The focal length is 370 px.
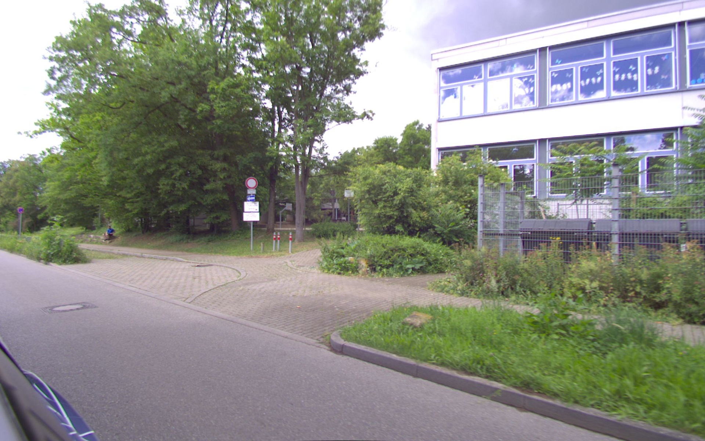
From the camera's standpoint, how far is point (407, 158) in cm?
3810

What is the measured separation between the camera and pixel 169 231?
100ft

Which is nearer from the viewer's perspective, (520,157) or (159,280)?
(159,280)

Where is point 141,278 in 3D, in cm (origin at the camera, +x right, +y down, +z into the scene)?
(-628, 177, 1122)

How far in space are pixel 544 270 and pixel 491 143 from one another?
11.4m

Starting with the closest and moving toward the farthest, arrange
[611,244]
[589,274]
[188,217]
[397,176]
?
[589,274], [611,244], [397,176], [188,217]

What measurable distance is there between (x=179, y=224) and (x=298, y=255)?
17567mm

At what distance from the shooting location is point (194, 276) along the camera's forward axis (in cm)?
1200

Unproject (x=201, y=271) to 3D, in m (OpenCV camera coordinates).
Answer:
(-5.21, 1.81, 13.11)

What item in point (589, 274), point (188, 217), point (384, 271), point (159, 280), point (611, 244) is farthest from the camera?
point (188, 217)

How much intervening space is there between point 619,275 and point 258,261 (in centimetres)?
1306

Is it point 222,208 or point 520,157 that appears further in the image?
point 222,208

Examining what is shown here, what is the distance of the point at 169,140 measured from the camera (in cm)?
2205

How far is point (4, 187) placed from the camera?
6845cm

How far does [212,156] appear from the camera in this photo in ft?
84.2

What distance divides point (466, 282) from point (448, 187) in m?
6.79

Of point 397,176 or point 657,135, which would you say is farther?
point 657,135

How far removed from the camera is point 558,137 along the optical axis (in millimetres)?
15357

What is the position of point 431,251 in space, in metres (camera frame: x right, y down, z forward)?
(2.37, 0.89, 10.32)

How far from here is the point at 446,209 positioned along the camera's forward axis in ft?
38.5

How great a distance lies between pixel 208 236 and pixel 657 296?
84.3ft

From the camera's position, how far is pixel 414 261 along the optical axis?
9929mm

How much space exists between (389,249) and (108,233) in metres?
29.9
